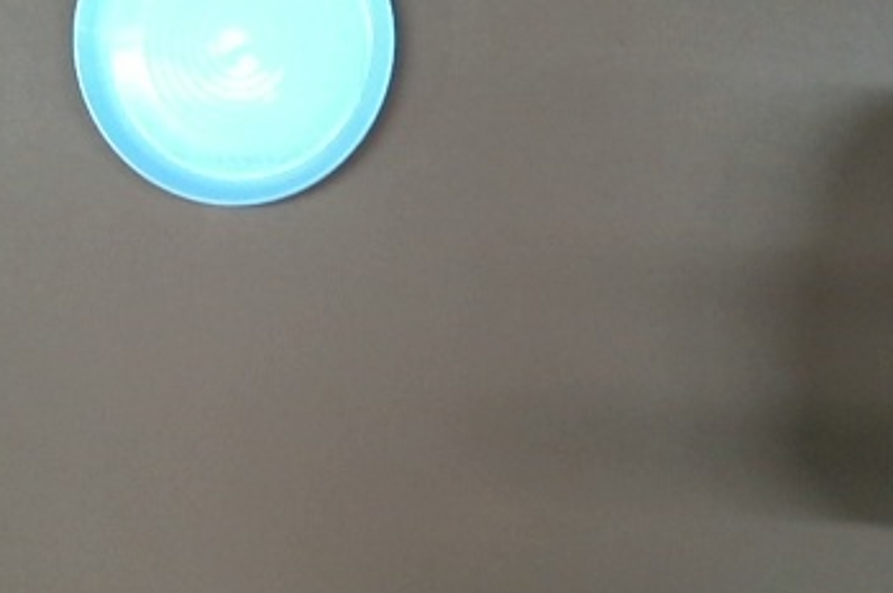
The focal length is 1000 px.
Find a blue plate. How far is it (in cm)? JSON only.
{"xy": [236, 6], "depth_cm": 57.5}
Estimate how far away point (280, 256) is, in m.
0.597
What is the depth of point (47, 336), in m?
0.616
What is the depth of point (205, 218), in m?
0.598
